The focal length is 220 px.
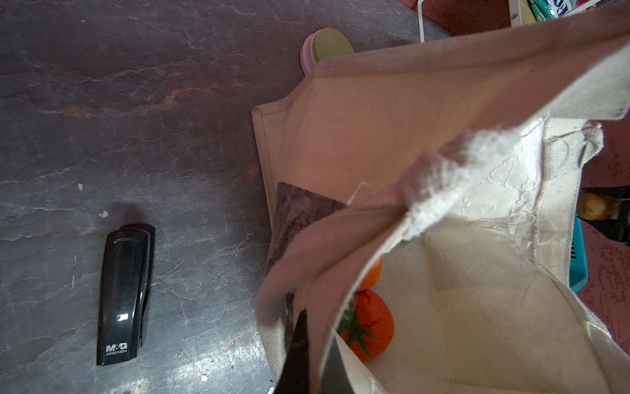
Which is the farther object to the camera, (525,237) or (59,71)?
(525,237)

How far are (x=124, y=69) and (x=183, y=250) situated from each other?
183 mm

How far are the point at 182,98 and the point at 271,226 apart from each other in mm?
169

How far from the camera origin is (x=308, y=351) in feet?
0.232

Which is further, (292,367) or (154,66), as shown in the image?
(154,66)

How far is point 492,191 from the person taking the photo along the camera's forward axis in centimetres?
26.6

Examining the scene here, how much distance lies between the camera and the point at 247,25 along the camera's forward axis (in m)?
0.294

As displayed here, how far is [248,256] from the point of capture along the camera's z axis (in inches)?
10.36

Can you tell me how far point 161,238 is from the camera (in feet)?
0.738

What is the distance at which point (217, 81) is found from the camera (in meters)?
0.268

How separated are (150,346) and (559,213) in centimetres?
44.4

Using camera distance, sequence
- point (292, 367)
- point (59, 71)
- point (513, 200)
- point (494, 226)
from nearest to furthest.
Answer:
1. point (292, 367)
2. point (59, 71)
3. point (513, 200)
4. point (494, 226)

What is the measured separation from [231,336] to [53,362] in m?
0.139

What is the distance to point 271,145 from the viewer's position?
0.931 ft

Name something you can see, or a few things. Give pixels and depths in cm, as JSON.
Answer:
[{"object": "red tomato", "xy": [370, 324], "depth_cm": 24.8}]

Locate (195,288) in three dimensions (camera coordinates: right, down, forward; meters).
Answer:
(-0.124, 0.091, 0.234)

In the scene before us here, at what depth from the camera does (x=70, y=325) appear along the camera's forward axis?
7.41 inches

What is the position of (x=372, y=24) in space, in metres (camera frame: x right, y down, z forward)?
(0.113, -0.300, 0.414)
